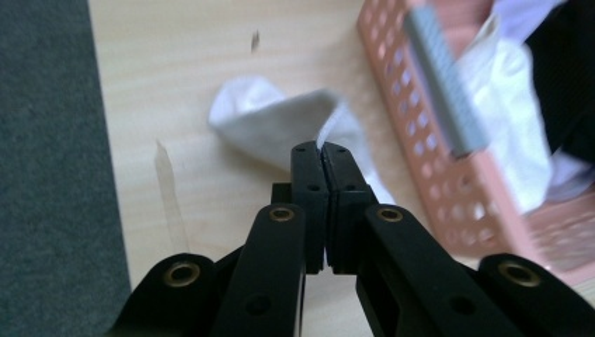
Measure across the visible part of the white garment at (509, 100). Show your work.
Real size ≈ 12.1 cm
Opposite edges: (481, 29), (545, 191)
Apparent size = √((545 − 481)² + (191 − 29)²) = 174 px
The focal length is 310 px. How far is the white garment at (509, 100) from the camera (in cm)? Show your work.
Depth = focal length × real size / apparent size = 310 × 12.1 / 174 = 21.6 cm
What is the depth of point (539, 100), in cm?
23.4
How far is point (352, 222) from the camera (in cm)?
8.4
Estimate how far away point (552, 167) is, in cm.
22.2
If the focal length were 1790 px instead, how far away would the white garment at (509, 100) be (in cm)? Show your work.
Depth = focal length × real size / apparent size = 1790 × 12.1 / 174 = 124.5 cm
